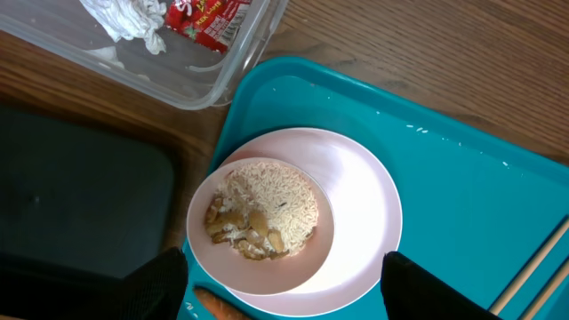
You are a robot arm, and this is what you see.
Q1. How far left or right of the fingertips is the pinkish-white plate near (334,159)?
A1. 5 cm right

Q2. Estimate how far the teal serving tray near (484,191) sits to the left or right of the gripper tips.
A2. 20 cm right

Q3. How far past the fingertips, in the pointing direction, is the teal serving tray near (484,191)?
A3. around 17 cm

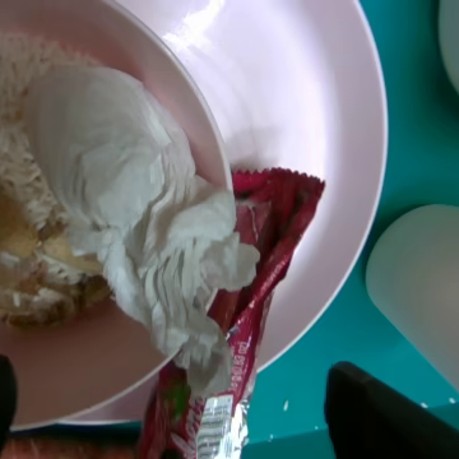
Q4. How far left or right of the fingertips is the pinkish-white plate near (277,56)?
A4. 4 cm right

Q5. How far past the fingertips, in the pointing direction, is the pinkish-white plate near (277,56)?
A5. around 9 cm

